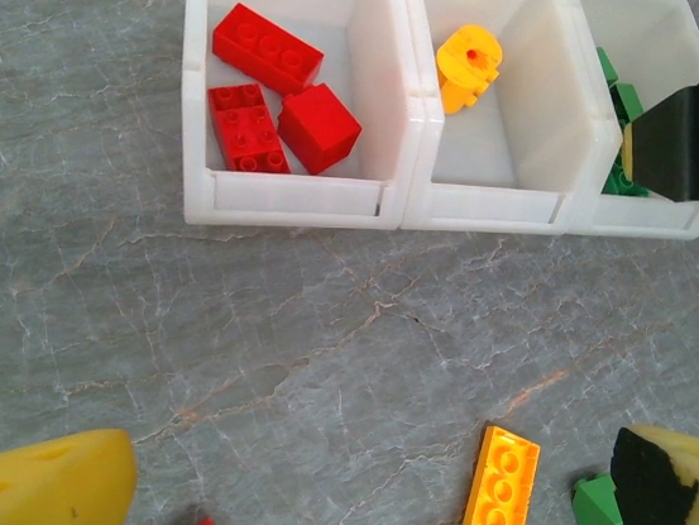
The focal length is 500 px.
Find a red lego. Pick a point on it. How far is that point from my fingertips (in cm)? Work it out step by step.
Where the fingertips would meet: at (365, 453), depth ≈ 9.4 cm
Red lego: at (248, 41), depth ≈ 30.7 cm
Ahead = object depth - fingertip depth = 30.7 - 9.4 = 21.3 cm
Right of the fingertips ≈ -7.0 cm
Down from the fingertips ≈ -17.6 cm
Distance = sqrt(ahead^2 + right^2 + down^2) = sqrt(21.3^2 + (-7.0)^2 + (-17.6)^2) = 28.5 cm
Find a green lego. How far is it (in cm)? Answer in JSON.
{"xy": [597, 514], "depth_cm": 28.2}
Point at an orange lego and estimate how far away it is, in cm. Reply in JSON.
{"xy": [507, 463], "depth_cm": 28.5}
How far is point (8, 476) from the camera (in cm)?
7.3
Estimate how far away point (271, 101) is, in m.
0.324
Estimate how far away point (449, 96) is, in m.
0.350
